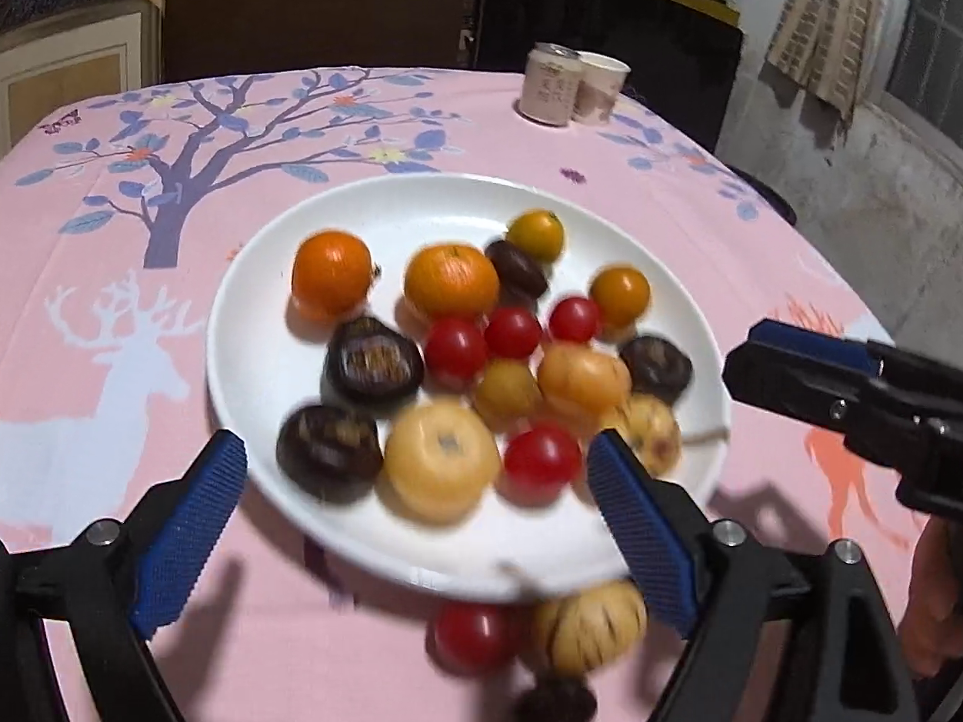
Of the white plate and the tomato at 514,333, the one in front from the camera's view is the white plate.
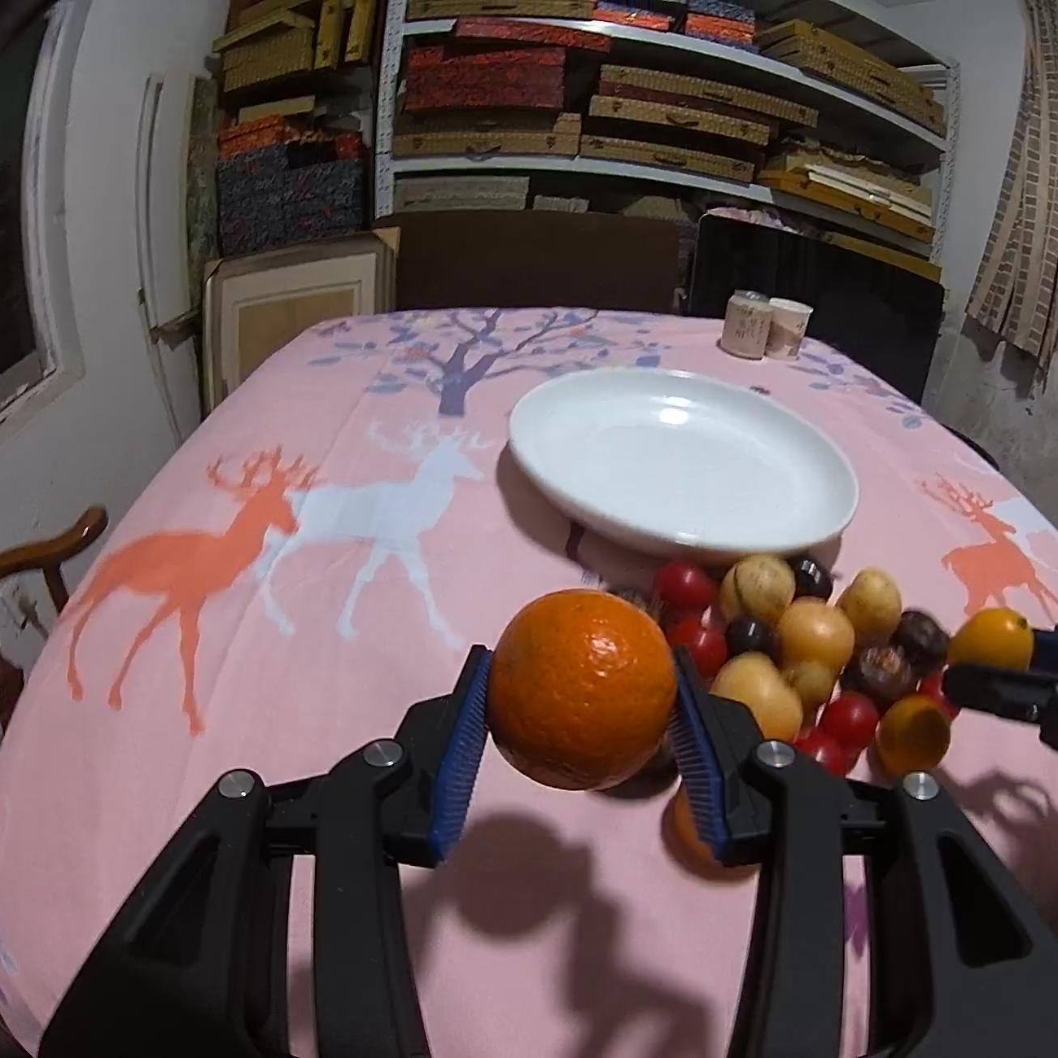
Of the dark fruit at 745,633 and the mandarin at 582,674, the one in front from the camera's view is the mandarin.
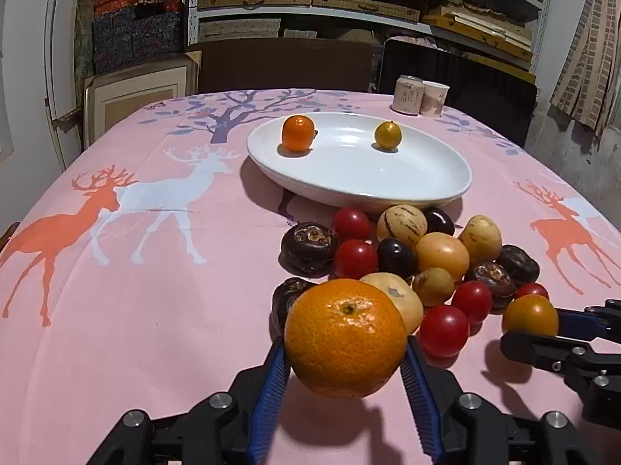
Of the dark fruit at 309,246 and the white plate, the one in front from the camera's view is the dark fruit.
